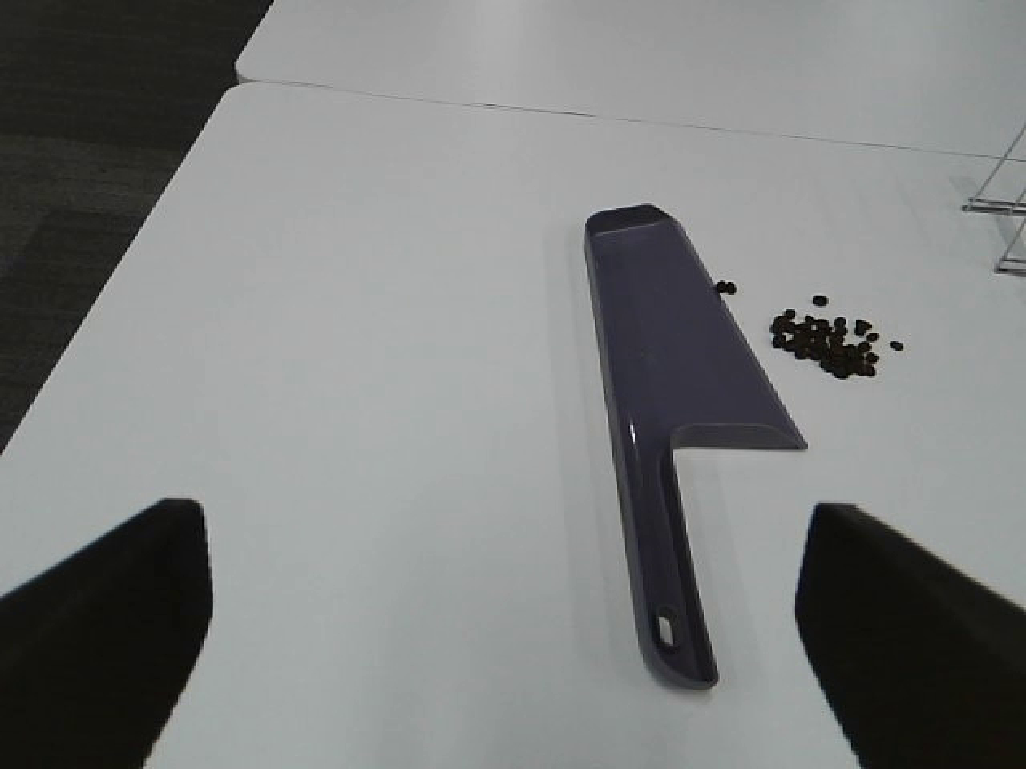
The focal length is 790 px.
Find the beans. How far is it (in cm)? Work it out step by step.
Pixel: (824, 342)
Edge pixels: (772, 338), (876, 353)
Apparent size = sqrt((876 - 772)^2 + (353 - 338)^2) = 105 px
Actual size ≈ 6.3 cm
Distance from the camera = focal length * actual size / apparent size = 790 * 6.3 / 105 = 47.4 cm
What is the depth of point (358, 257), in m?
0.513
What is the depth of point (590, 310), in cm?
49.6
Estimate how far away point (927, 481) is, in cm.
42.6
